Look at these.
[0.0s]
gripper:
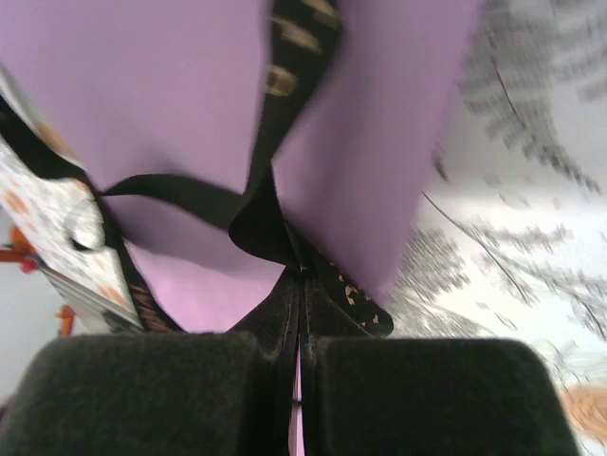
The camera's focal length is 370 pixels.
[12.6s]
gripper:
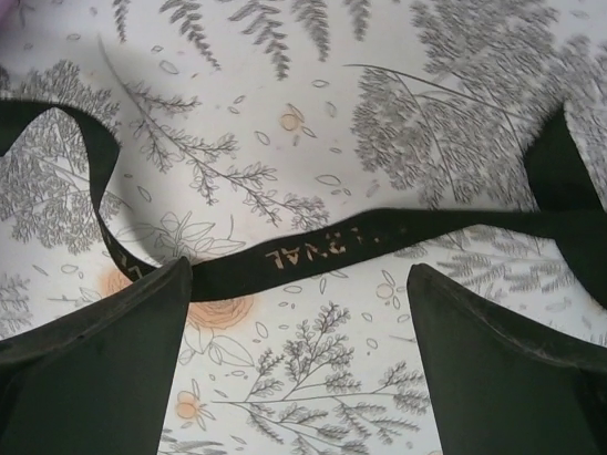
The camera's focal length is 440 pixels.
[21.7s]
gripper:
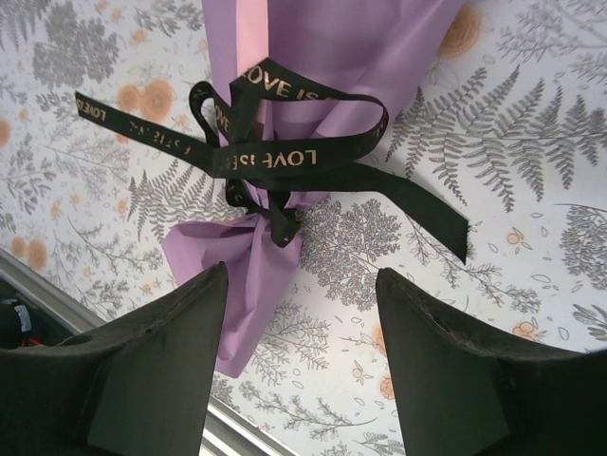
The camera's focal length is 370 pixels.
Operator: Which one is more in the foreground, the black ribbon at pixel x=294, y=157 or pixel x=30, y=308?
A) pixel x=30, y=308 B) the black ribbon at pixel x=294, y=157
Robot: B
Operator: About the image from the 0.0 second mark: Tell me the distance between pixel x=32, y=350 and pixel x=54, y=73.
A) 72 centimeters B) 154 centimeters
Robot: A
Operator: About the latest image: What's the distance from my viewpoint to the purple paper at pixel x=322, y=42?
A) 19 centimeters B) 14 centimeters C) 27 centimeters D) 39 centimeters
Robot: C
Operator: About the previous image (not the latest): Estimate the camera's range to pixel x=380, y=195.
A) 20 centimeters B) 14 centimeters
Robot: A
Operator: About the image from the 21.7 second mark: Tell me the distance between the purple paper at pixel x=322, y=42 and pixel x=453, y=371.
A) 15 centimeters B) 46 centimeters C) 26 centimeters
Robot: C
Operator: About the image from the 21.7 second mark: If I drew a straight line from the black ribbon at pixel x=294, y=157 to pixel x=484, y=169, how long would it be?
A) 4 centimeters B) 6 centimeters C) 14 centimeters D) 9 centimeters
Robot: C
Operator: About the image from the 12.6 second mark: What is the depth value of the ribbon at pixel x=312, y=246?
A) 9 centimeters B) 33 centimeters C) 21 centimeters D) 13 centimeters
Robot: C
